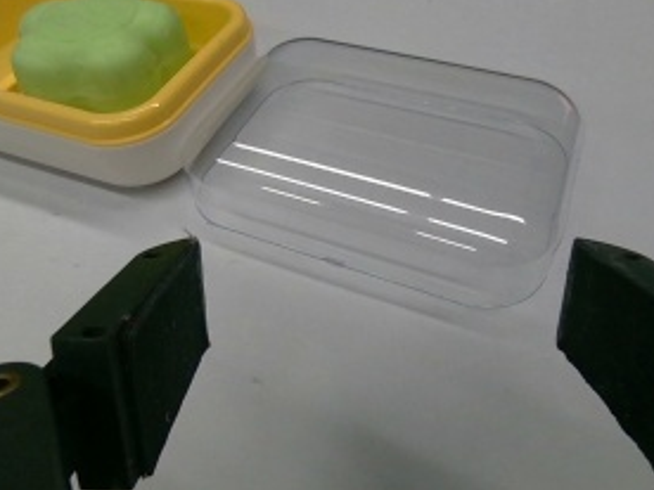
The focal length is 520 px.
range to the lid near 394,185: 194 mm
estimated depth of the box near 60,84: 186 mm
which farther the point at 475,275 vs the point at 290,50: The point at 290,50
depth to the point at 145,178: 190 mm
